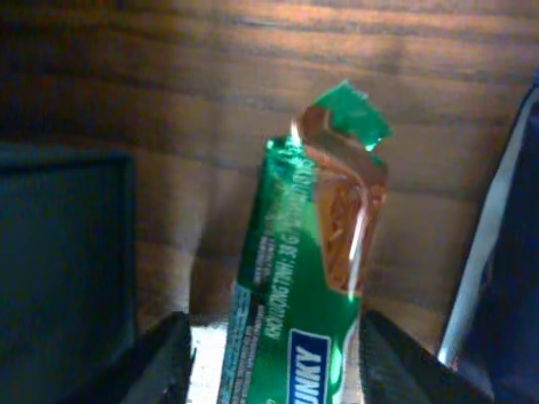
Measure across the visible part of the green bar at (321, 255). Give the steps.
True span ≈ 2.2 cm
Endpoints: (245, 239), (364, 265)
Span in pixels = sqrt((364 - 245)^2 + (265 - 239)^2) = 122 px
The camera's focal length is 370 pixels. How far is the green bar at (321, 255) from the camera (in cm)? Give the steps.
Depth = focal length * true span / span in pixels = 370 * 2.2 / 122 = 6.7 cm
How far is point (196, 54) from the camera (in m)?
0.090
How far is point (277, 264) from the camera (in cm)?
6.7
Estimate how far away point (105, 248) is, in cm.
9.0
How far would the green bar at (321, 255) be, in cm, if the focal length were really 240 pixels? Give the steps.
Depth = focal length * true span / span in pixels = 240 * 2.2 / 122 = 4.3 cm
